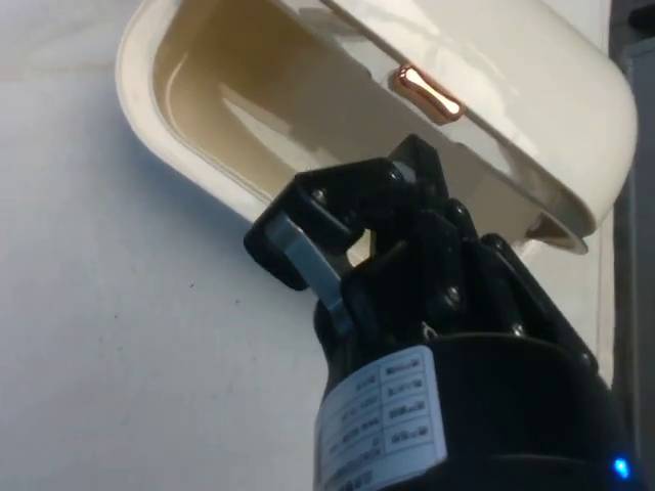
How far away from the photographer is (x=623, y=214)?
1.487 m

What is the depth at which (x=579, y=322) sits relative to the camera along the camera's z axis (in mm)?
662

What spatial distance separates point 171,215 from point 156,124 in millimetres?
153

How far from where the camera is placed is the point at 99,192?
22.06 inches

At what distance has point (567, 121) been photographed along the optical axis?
1.202 ft

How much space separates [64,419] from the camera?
57.8 centimetres

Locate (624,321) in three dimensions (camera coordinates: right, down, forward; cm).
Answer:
(72.3, 16.0, 153.9)

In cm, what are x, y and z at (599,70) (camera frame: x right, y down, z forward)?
(16.8, -11.6, 39.1)

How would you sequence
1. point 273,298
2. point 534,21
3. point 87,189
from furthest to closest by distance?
point 273,298 → point 87,189 → point 534,21

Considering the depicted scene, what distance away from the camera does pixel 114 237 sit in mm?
567

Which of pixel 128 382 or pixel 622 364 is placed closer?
pixel 128 382

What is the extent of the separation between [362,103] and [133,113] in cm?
23.8

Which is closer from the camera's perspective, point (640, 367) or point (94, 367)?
point (94, 367)

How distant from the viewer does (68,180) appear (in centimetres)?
55.5

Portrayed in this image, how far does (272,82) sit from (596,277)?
389mm

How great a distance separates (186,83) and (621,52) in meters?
1.067

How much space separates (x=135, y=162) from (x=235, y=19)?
15.5cm

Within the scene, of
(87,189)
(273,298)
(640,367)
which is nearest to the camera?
(87,189)

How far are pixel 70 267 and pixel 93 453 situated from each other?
177mm

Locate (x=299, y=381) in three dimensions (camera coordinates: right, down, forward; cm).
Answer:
(-3.0, 12.3, 61.5)

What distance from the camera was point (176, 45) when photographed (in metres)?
0.493

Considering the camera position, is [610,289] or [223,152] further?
[610,289]

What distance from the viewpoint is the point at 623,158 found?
0.387 meters
